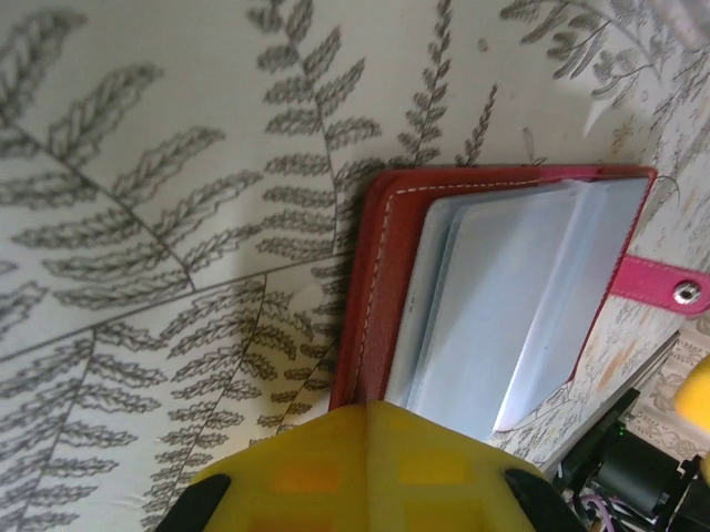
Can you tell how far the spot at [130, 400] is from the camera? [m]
The spot at [130, 400] sits about 0.061 m away.
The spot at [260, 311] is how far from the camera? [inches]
About 2.8 in.
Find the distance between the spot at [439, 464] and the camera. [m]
0.071 m from the camera.
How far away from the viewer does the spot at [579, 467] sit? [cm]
That's 38.9 cm.
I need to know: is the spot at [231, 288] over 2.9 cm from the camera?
Yes
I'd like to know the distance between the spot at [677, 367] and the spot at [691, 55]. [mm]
They're about 648 mm apart.
